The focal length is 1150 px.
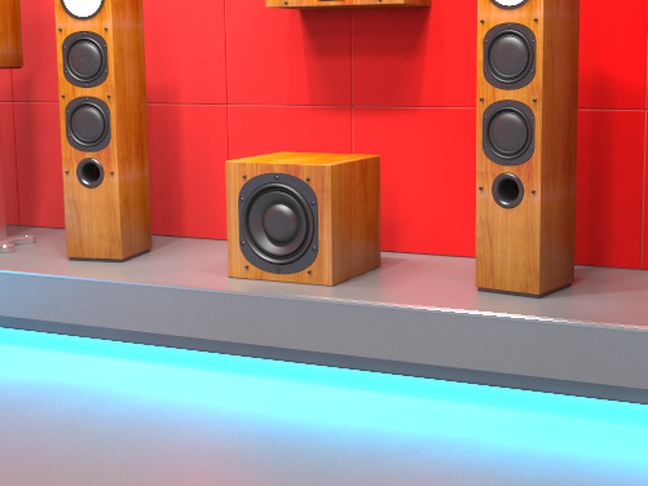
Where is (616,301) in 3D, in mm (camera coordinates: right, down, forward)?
(801, 161, 3118)

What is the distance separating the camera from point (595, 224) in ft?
11.9

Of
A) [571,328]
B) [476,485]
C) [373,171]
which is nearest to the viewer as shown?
[476,485]

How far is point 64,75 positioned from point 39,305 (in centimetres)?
76

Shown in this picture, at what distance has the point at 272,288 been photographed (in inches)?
132

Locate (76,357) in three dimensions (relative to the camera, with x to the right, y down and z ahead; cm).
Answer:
(-77, 36, 360)

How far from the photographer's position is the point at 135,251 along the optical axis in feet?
12.8

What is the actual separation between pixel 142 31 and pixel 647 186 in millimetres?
1748

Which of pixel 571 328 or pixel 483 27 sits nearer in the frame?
pixel 571 328

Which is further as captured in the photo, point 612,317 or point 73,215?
point 73,215

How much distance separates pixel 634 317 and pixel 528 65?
29.0 inches

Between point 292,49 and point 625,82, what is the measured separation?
117cm

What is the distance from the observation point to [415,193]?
3879mm

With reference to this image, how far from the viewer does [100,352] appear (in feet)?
12.0

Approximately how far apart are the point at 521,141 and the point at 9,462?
1557mm

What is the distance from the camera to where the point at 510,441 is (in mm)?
2755

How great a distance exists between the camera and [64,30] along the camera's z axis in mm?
3749

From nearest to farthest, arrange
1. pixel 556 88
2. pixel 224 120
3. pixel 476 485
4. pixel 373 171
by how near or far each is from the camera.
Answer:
pixel 476 485
pixel 556 88
pixel 373 171
pixel 224 120

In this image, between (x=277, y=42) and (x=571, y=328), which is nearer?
(x=571, y=328)

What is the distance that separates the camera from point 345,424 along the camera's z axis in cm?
290

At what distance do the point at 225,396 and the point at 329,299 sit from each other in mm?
389

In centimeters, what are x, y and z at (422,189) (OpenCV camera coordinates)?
(33, -18, 387)

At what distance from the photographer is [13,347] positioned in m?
3.75
